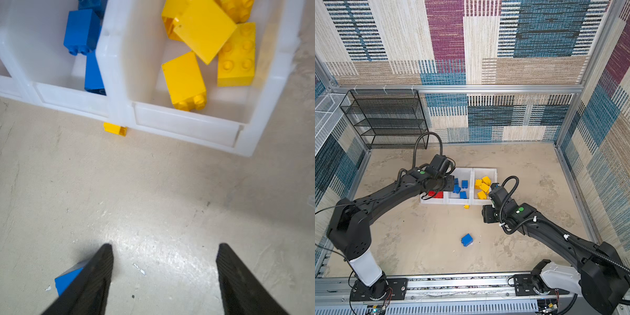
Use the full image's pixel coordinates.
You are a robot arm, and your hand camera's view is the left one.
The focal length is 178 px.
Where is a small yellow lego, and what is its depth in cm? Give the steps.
Location: (115, 129)
Edge pixels: (104, 126), (126, 132)
Apparent size = sqrt((126 - 104)^2 + (132 - 126)^2) = 23 px
Actual size ≈ 2.5 cm
Depth = focal length * actual size / apparent size = 178 * 2.5 / 23 = 19.3 cm
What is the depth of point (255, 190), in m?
0.17
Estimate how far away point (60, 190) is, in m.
0.23
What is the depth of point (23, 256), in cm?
23.5
